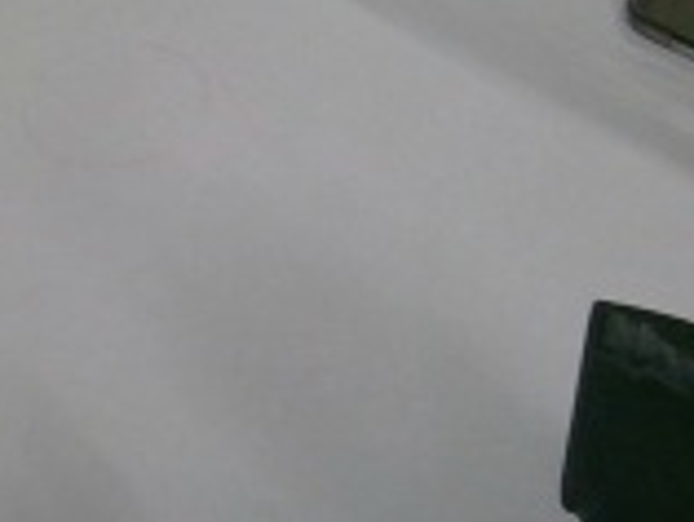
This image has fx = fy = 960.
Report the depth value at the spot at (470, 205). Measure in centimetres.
17.9 centimetres

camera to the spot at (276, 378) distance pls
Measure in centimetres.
15.3 centimetres

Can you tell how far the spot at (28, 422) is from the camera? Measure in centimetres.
14.4 centimetres

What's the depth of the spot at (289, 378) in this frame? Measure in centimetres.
15.3 centimetres

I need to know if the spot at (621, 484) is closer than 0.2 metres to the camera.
Yep

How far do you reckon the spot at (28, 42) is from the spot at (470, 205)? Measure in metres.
0.102 metres

